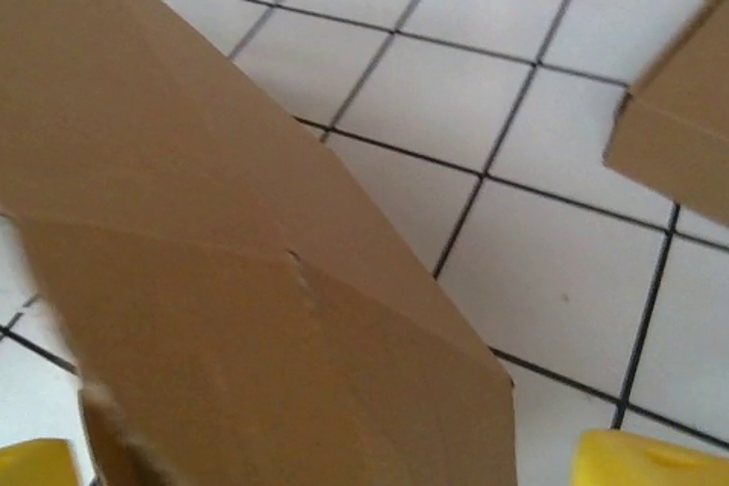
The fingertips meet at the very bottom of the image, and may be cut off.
Should the TCP slide left or right to align with the cardboard at (705,125)? Tell me briefly. Should be right.
Advance the TCP 0.11 metres along its approach direction: would it remain short of the cardboard at (705,125)? True or false? true
